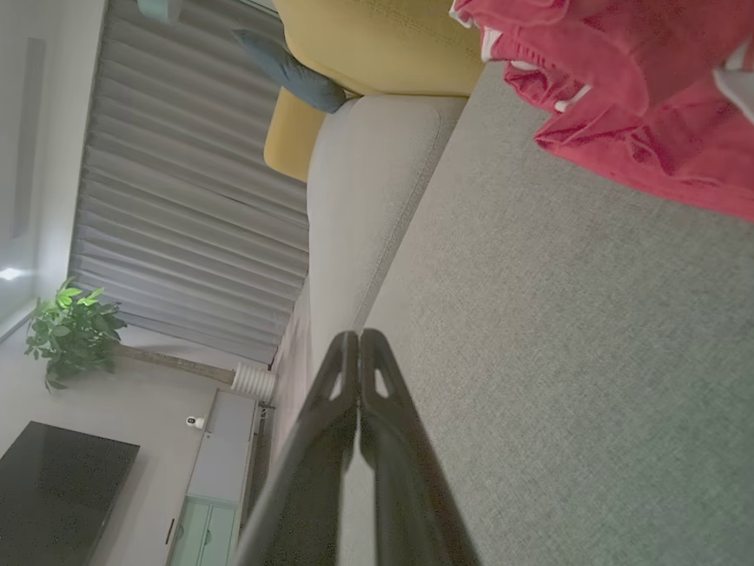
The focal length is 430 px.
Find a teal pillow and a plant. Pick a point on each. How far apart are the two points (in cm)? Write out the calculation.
Teal pillow: at (309, 85), depth: about 171.0 cm
Plant: at (74, 326), depth: about 328.2 cm
Gap across the image: about 224.5 cm
Depth gap = 328.2 - 171.0 = 157.2 cm
Total distance = sqrt(gap across the image^2 + depth gap^2) = sqrt(224.5^2 + 157.2^2) = 274.1 cm
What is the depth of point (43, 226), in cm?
355.0
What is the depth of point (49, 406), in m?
3.004
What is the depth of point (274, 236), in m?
3.976
